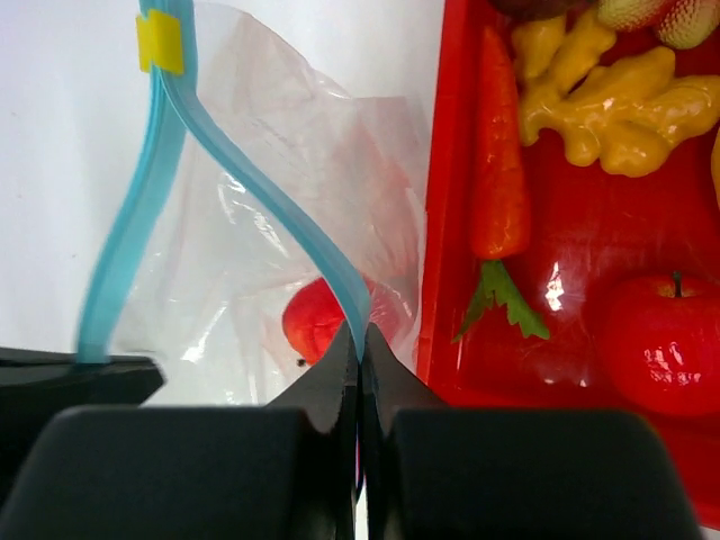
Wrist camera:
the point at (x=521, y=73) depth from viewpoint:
28.5 cm.
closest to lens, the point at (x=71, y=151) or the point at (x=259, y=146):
The point at (x=259, y=146).
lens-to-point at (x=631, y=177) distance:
28.4 cm.
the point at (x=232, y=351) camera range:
41.3 cm.
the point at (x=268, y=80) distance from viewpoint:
35.5 cm.
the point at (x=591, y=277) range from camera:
29.8 cm.
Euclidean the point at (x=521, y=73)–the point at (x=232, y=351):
33.0 cm.
